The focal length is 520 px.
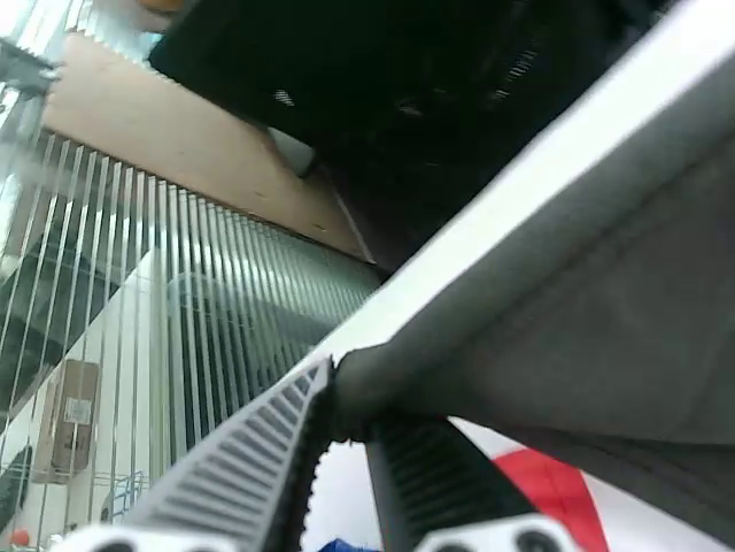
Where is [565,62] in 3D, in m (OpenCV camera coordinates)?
(0.285, -0.310, 0.754)

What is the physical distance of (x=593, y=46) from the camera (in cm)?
75.9

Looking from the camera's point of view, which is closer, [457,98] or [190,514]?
[190,514]

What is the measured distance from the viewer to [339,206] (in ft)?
3.923

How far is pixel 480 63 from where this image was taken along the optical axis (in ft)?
2.293

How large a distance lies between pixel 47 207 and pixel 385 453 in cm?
75.9

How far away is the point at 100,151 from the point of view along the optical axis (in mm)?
811

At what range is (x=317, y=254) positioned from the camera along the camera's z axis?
1.067m

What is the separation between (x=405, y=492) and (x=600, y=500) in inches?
11.14

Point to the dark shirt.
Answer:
(574, 322)

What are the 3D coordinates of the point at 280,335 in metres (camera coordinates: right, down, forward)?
(-0.152, 0.100, 0.896)

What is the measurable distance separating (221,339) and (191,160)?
339 millimetres

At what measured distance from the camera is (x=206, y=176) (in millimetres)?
933

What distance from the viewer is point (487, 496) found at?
8.8 centimetres

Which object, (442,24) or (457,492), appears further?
(442,24)

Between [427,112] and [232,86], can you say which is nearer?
[232,86]

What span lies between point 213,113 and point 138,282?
0.451m

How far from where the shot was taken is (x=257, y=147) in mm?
1096
